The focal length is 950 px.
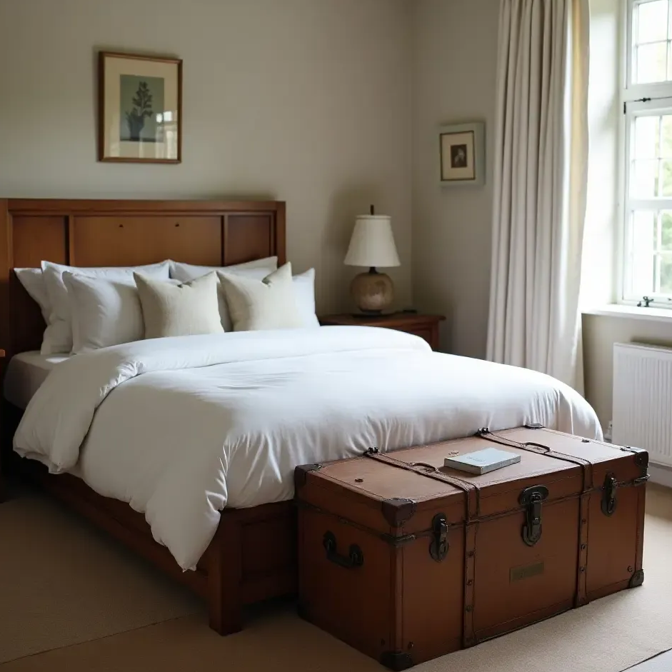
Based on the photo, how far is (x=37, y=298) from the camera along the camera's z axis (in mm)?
4504

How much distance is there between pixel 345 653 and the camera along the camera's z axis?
2786 mm

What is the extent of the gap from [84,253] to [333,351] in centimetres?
143

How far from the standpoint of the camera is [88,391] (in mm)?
3623

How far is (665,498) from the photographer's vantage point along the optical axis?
14.1ft

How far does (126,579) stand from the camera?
3.36 meters

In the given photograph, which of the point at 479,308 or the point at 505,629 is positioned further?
the point at 479,308

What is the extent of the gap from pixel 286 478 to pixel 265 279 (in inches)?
75.9

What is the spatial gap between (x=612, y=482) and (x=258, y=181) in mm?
2918

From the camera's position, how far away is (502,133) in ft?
16.7

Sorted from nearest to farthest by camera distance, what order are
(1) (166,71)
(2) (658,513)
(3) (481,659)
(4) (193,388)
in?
(3) (481,659) → (4) (193,388) → (2) (658,513) → (1) (166,71)

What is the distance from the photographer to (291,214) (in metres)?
5.49

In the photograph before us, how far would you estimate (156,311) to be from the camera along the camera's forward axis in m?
4.25

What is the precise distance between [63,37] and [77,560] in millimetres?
2550

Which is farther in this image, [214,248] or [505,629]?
[214,248]

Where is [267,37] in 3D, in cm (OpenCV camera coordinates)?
(-38, -165, 528)

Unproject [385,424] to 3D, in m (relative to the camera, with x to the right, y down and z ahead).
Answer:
(0.17, 0.30, 3.21)

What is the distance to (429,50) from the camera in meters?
5.73

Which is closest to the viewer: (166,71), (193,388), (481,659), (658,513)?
(481,659)

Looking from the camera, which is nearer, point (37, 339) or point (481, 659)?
point (481, 659)

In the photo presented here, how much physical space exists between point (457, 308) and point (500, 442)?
8.18ft

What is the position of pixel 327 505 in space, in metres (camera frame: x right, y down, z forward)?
(-0.03, 0.51, 2.88)

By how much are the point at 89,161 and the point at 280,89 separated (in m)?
1.21
